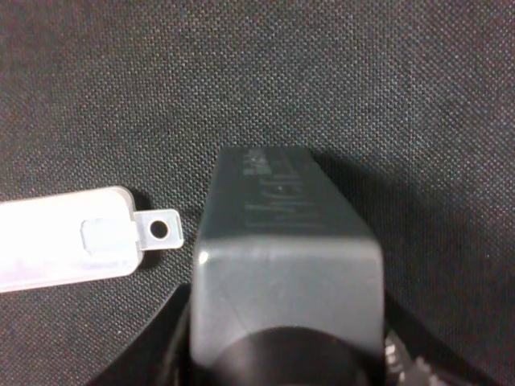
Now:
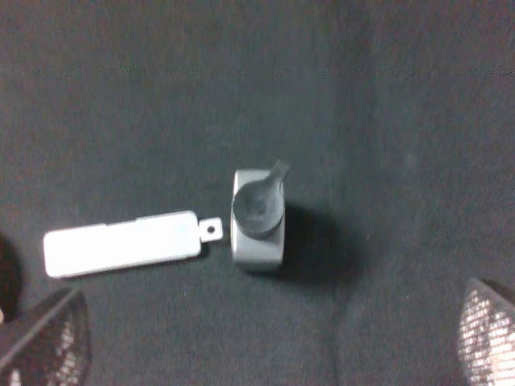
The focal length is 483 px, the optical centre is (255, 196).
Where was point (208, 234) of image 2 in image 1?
[152, 237]
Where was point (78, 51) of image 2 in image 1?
out of view
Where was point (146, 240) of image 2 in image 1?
[26, 249]
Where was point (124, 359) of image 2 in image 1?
out of view
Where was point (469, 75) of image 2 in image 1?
out of view
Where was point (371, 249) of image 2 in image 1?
[479, 254]
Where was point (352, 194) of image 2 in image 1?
[454, 142]
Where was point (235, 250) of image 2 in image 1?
out of view
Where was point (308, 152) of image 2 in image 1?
[368, 47]
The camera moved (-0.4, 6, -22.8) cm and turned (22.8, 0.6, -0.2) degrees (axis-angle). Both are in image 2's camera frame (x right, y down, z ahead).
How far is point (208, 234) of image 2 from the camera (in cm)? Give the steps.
Same point in image 1: (152, 237)
Lens distortion: small
With the camera's turn undone = (152, 237) rotated by (-22.8, -0.6, 0.2) degrees = (133, 449)
Shift in y = 449 − 234 = 215 px
Pixels from centre = 449 − 196 = 253 px
Depth = (focal length × move down − pixels from centre × move ahead) / shift = (483 × 6 − 253 × (-22.8)) / 215 = (2898 − (-5768.4)) / 215 = 8666.4 / 215 = 40.3 cm
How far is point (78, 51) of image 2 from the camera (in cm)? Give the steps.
Same point in image 1: out of view, so can't triangulate
Depth ≈ 44.9 cm
